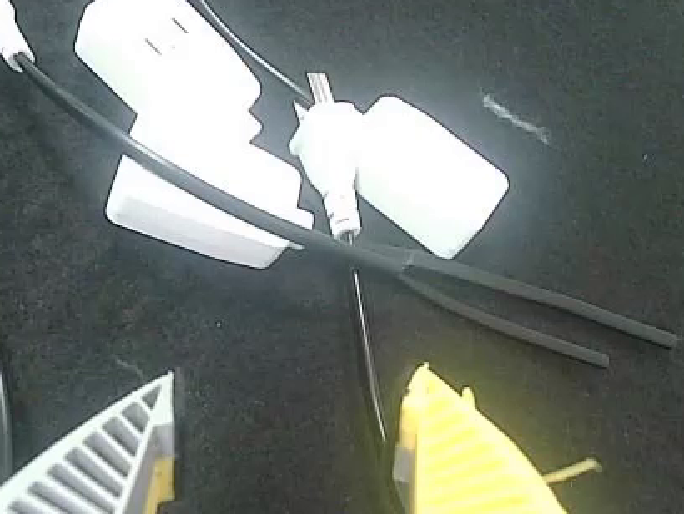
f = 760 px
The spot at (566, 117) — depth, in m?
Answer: Roughly 0.290 m
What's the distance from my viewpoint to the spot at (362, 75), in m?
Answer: Roughly 0.259 m
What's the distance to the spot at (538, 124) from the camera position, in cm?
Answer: Roughly 28.3 cm
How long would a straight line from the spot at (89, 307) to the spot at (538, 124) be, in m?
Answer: Roughly 0.174 m
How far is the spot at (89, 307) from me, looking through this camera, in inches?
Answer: Roughly 7.5 in
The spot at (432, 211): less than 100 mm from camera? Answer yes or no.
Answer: No
